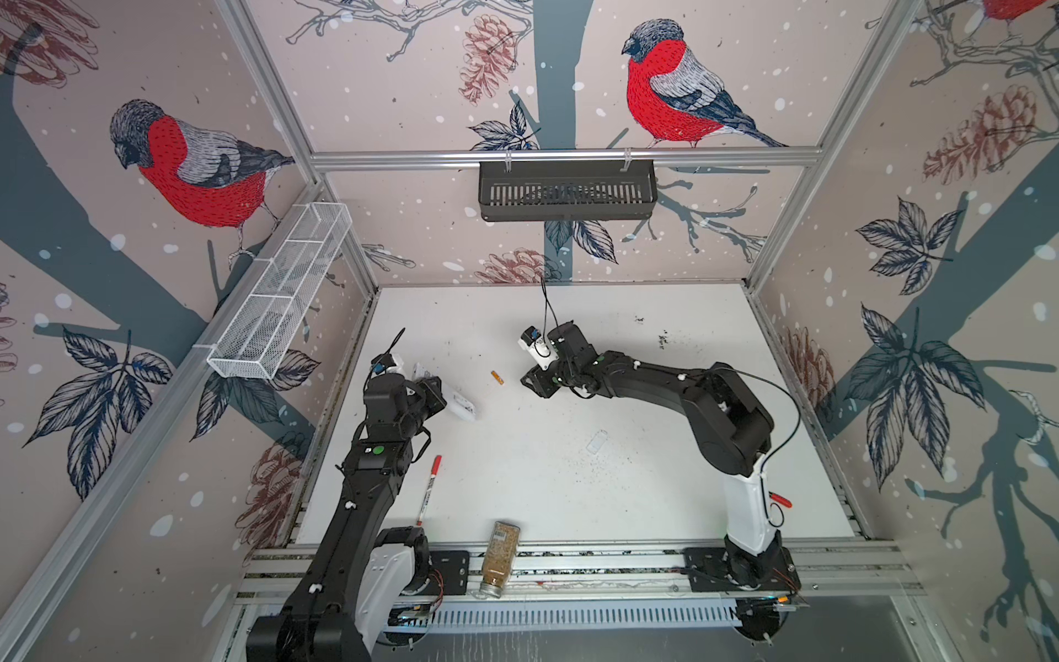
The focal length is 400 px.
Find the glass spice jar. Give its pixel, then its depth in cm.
(501, 553), 72.8 cm
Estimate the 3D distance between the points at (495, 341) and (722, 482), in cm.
72.2
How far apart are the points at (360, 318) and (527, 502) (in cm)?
77.4
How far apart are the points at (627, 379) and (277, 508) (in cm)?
78.9
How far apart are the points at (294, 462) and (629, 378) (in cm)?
79.1
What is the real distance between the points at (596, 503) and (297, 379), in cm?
73.8
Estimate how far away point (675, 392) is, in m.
0.574
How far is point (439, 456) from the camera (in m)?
0.903
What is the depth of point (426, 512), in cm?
82.4
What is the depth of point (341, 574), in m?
0.437
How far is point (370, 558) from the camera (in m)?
0.603
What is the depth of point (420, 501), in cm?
84.2
